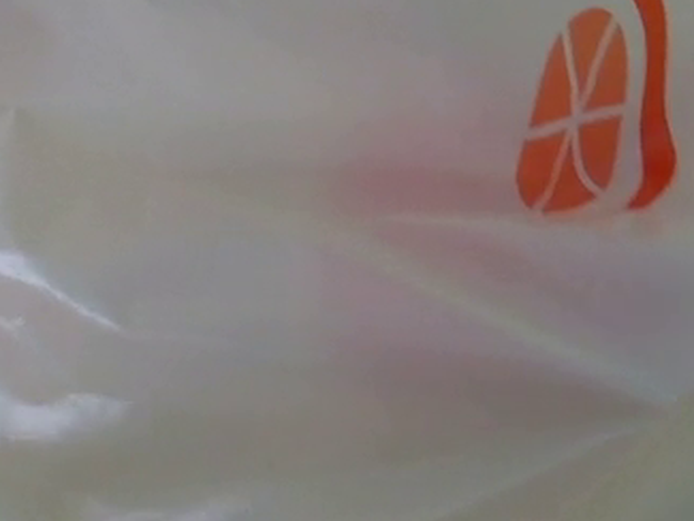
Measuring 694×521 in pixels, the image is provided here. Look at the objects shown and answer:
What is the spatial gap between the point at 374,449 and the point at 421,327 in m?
0.026

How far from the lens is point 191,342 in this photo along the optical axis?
162mm

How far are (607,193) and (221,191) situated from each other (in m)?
0.079

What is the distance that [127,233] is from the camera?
169mm

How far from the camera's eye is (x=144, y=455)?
6.44 inches

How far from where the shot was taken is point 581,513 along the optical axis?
0.162 metres

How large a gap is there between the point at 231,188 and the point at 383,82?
38 mm

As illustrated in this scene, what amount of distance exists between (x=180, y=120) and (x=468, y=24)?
6.3cm

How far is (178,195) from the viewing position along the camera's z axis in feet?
0.565

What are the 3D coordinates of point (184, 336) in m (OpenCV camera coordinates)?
(-0.032, 0.015, 0.163)

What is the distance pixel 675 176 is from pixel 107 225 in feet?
0.379

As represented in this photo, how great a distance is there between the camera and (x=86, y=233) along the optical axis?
168 millimetres

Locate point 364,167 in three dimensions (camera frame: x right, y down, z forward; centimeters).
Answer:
(0.3, -1.9, 17.3)

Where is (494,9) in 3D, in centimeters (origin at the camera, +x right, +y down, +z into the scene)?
(3.0, -5.2, 17.4)

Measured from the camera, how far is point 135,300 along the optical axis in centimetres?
16.5

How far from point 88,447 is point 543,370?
9.0cm

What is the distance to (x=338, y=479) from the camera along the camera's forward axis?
16.5 cm

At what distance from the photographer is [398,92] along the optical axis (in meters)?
0.174
